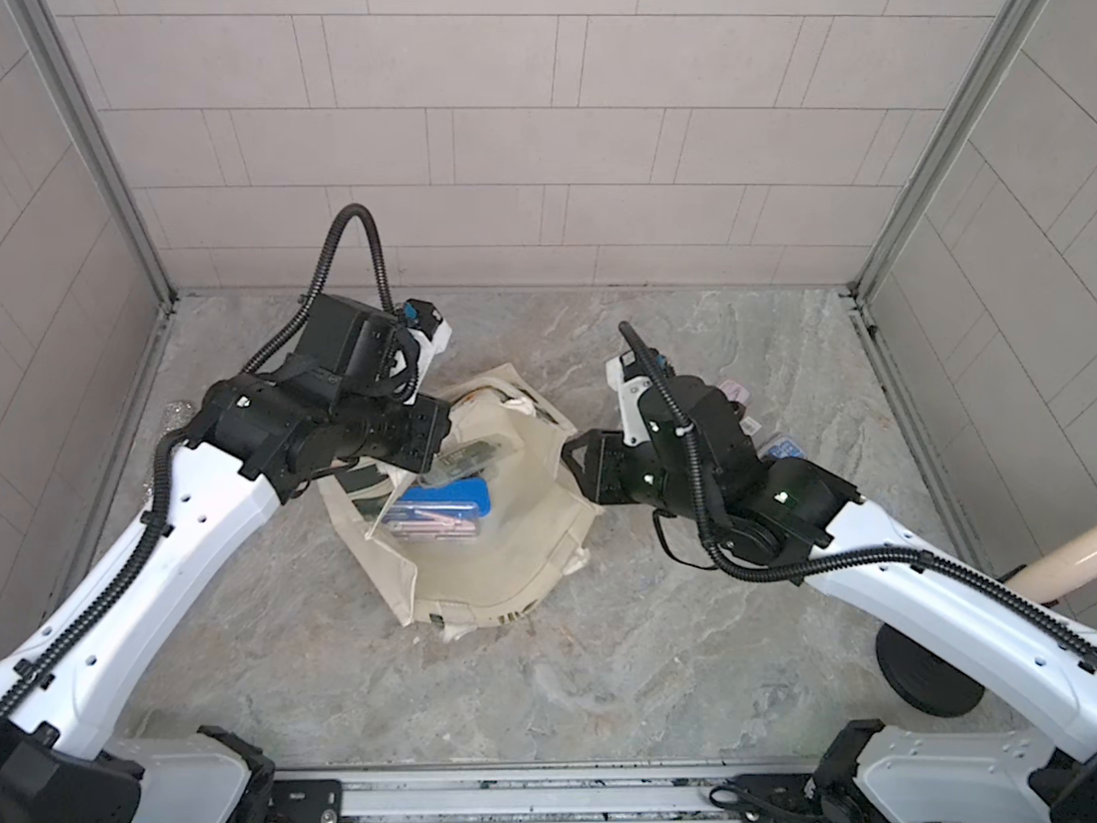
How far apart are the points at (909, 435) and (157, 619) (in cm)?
101.4
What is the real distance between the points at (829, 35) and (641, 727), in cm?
85.4
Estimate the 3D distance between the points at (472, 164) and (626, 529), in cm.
55.3
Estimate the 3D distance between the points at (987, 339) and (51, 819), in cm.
109.1
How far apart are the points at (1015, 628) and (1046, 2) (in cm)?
78.3
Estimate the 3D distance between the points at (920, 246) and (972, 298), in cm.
14.4
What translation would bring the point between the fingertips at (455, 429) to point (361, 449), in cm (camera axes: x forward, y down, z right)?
-13.6, 0.2, -7.0
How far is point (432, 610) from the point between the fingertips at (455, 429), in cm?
18.8
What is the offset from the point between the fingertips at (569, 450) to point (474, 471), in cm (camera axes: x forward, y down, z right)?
18.7, 5.2, -10.0
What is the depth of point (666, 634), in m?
0.861
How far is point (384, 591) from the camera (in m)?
0.764
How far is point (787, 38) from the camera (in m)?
0.932
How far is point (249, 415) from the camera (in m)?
0.490
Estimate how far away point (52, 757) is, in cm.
37.1
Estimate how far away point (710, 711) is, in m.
0.809
